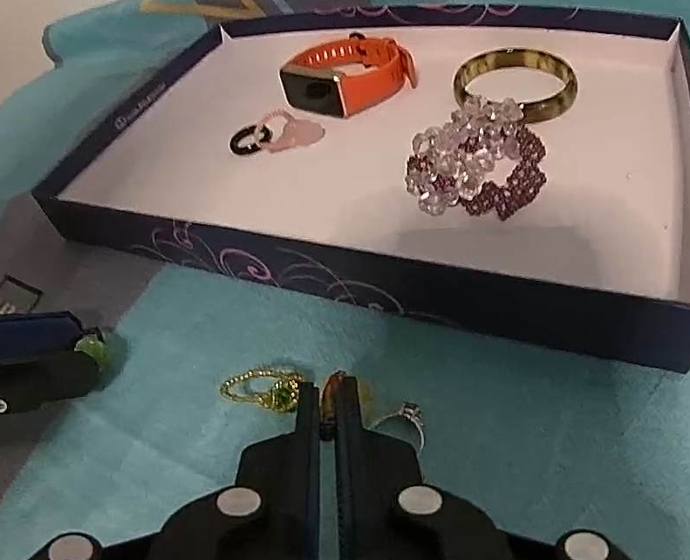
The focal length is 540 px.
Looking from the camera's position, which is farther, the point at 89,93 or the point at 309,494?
the point at 89,93

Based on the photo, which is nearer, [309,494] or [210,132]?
[309,494]

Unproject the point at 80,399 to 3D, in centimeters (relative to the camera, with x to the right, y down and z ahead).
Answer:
(-10.2, 4.7, 18.6)

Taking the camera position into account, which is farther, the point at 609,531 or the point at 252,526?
the point at 609,531

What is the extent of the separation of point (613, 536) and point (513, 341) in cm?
6.8

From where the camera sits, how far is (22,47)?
0.61 metres

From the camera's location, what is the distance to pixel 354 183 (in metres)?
0.23

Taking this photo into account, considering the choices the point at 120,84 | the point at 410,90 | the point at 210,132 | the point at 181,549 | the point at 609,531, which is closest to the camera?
the point at 181,549

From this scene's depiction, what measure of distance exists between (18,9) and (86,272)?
0.57 metres

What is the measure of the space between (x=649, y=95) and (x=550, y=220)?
0.10 meters

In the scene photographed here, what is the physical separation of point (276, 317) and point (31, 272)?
154 mm

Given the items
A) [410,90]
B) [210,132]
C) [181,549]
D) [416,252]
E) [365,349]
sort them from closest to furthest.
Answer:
[181,549]
[365,349]
[416,252]
[410,90]
[210,132]

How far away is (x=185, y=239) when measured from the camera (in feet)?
0.65

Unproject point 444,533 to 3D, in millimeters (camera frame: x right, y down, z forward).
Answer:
(15, 37, 71)

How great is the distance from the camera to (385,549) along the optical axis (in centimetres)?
7.3

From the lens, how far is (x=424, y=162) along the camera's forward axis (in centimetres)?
21.7

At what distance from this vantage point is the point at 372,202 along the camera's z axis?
216 millimetres

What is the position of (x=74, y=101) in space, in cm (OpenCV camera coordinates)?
(-23.4, -15.4, 40.3)

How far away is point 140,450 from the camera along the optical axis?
6.49 inches

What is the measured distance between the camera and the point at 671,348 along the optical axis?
12.8 cm

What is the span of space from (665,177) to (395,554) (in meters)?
0.18

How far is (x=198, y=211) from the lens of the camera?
0.793 feet

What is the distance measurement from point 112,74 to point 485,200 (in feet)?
1.24
